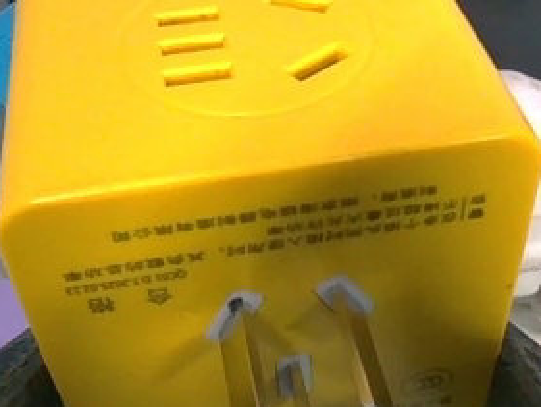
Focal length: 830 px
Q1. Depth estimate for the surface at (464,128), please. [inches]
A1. The surface at (464,128) sits about 3.4in away.

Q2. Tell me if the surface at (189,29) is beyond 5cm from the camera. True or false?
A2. True

